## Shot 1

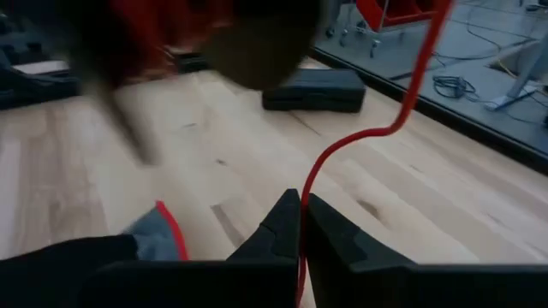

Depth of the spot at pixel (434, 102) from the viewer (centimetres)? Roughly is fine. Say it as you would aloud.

forty-two centimetres

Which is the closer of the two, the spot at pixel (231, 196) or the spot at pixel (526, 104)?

the spot at pixel (231, 196)

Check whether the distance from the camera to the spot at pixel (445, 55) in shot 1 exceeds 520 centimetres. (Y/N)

N

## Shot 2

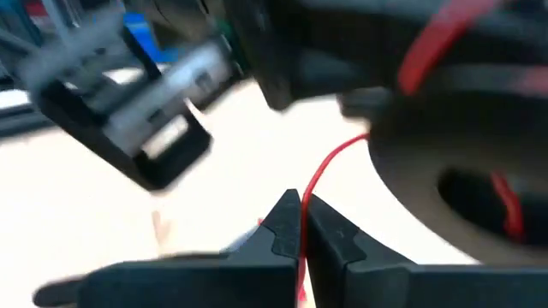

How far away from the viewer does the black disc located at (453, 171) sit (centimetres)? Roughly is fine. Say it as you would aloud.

six centimetres

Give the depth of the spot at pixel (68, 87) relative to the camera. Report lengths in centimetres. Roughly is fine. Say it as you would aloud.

eight centimetres

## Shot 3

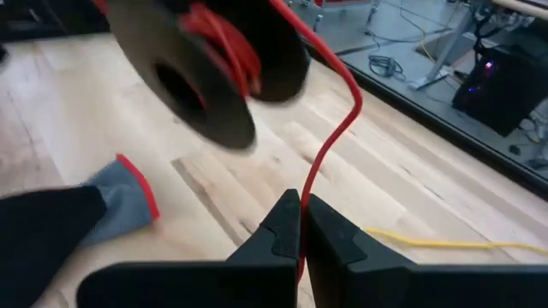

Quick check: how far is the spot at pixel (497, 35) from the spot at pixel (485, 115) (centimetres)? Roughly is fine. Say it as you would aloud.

fifty-eight centimetres

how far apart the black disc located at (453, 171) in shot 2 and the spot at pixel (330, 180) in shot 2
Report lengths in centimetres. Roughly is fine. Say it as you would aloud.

twenty-five centimetres

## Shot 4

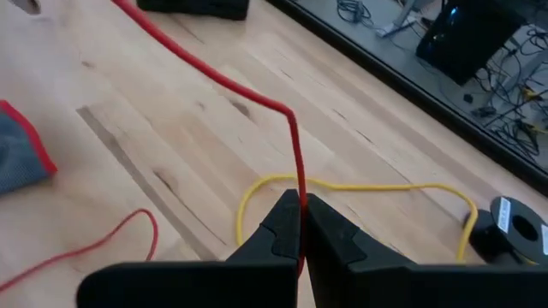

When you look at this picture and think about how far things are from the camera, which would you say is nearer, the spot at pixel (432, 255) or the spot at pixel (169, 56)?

the spot at pixel (432, 255)

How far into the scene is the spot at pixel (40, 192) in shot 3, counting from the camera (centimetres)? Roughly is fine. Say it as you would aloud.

twenty-two centimetres

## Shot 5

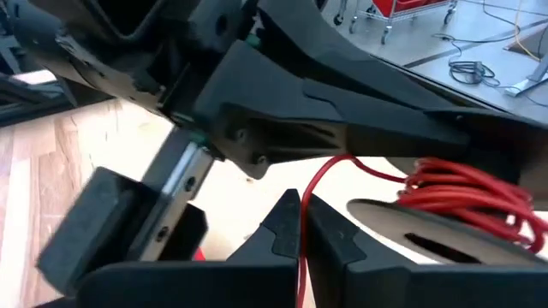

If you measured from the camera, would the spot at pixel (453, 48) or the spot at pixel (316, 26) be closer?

the spot at pixel (316, 26)

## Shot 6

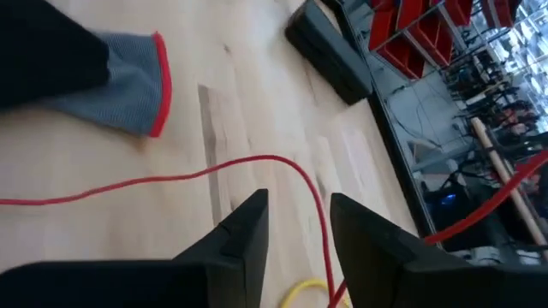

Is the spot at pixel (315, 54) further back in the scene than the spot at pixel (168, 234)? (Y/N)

Y

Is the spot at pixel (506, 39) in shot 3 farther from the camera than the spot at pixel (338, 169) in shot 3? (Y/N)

Y

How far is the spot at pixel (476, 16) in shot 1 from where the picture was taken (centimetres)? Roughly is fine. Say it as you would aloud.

three hundred eighty-one centimetres

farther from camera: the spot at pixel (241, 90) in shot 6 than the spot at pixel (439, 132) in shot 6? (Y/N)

N

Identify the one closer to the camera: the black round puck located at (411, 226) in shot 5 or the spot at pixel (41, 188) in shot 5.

the black round puck located at (411, 226) in shot 5

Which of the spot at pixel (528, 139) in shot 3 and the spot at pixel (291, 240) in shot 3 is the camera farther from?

the spot at pixel (528, 139) in shot 3

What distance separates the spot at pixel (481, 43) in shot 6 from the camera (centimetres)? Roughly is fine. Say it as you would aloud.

three hundred sixty-one centimetres

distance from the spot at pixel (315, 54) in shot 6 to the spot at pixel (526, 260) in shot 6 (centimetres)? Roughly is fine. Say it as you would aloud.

two hundred forty centimetres

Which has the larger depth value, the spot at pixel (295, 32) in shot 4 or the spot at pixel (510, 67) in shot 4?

the spot at pixel (510, 67) in shot 4

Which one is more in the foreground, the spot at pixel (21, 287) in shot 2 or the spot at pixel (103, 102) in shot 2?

the spot at pixel (103, 102) in shot 2

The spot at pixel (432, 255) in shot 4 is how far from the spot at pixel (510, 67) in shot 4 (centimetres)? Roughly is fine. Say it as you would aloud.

two hundred sixty-two centimetres

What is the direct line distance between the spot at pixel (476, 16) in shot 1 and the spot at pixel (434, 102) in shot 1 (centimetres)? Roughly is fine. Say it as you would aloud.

four hundred sixty-three centimetres

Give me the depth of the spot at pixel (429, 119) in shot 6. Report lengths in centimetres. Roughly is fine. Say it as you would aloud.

four hundred twenty-three centimetres

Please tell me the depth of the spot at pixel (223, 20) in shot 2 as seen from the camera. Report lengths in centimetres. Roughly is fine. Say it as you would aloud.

nine centimetres

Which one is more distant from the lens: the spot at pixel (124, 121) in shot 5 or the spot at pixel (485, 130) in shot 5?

the spot at pixel (124, 121) in shot 5

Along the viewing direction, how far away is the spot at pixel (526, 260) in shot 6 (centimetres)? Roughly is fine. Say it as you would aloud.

one hundred eighty-eight centimetres

